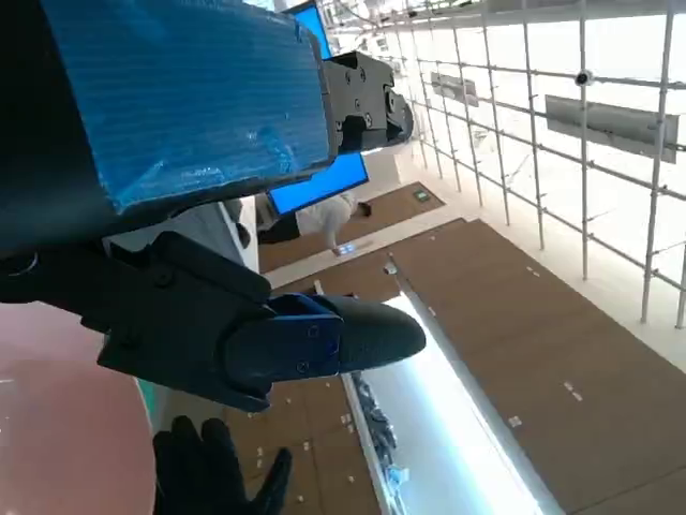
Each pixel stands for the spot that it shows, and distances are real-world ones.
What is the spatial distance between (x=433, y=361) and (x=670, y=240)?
1.65 metres

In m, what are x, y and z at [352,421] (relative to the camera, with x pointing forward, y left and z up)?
(2.517, -0.063, -0.964)

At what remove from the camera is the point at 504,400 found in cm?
236.2

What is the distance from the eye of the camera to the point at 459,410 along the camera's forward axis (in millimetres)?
2500

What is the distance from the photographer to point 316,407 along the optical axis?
2.66 metres

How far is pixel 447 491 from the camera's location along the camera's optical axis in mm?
2142

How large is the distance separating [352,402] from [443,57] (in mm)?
3540

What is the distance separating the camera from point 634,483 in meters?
1.83

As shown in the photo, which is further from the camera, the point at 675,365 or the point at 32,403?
the point at 675,365

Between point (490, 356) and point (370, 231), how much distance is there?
223.9 centimetres

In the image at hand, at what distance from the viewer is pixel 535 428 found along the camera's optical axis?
217.0 centimetres

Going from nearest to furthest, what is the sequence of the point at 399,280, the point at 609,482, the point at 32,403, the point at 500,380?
the point at 32,403, the point at 609,482, the point at 500,380, the point at 399,280

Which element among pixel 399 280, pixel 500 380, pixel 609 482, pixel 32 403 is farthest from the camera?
pixel 399 280

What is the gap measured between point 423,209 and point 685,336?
264.1cm

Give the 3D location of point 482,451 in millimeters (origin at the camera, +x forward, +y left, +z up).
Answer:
(2259, -764, -1032)

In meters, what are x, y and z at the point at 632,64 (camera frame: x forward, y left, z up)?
(2.379, -1.666, 1.116)

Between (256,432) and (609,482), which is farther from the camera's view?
(256,432)

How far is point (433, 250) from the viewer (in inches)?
149.51

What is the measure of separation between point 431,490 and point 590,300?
1.62 metres

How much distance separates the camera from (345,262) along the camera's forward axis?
4082 mm

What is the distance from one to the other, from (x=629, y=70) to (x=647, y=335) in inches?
61.80

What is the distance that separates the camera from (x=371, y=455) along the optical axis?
230.0cm
